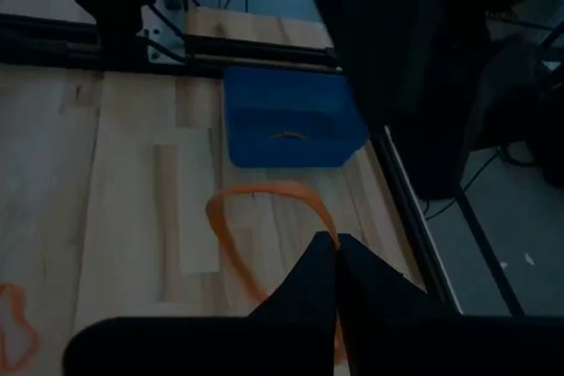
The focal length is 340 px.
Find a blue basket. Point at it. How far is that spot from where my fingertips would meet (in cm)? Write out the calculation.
Where the fingertips would meet: at (336, 248), depth ~ 10.9 cm
Blue basket: at (295, 124), depth ~ 51.8 cm
Ahead = object depth - fingertip depth = 51.8 - 10.9 = 40.9 cm
Right of the fingertips ~ -2.3 cm
Down from the fingertips ~ -11.8 cm
Total distance = sqrt(ahead**2 + right**2 + down**2) = sqrt(40.9**2 + (-2.3)**2 + (-11.8)**2) = 42.6 cm
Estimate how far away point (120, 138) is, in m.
0.424
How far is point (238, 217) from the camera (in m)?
0.412
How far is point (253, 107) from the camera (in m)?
0.513
